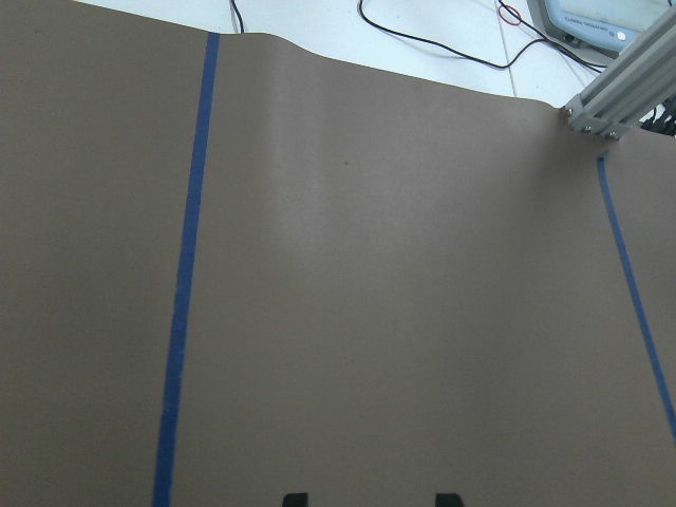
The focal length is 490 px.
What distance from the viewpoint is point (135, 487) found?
0.279 meters

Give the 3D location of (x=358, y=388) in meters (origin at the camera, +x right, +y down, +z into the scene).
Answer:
(0.014, 0.091, 0.341)

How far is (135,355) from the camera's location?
30.7 centimetres

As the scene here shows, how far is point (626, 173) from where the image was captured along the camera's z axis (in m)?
0.521

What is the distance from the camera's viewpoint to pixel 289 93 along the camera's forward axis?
0.430m

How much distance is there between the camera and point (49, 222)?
1.066 ft

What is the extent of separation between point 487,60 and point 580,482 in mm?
558

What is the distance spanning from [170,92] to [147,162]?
6.9 centimetres

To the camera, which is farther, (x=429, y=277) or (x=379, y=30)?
(x=379, y=30)

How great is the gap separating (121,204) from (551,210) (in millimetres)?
374

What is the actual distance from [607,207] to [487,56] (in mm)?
321

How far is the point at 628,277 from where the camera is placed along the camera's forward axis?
1.509 feet

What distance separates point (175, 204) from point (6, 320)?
0.419ft

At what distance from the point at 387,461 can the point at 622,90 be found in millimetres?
401

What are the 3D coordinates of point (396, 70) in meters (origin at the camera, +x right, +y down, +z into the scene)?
(0.075, -0.240, 0.633)

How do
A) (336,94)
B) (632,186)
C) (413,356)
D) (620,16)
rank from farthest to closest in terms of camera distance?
(620,16)
(632,186)
(336,94)
(413,356)

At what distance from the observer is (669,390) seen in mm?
418

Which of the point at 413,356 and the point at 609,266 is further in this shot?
the point at 609,266

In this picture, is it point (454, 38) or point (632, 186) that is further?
point (454, 38)

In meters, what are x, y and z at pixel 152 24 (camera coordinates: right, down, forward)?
(-0.158, -0.197, 0.416)

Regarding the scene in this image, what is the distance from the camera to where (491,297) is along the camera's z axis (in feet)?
1.329

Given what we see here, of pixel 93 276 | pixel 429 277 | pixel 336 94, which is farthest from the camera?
pixel 336 94

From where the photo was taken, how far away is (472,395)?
0.364 metres
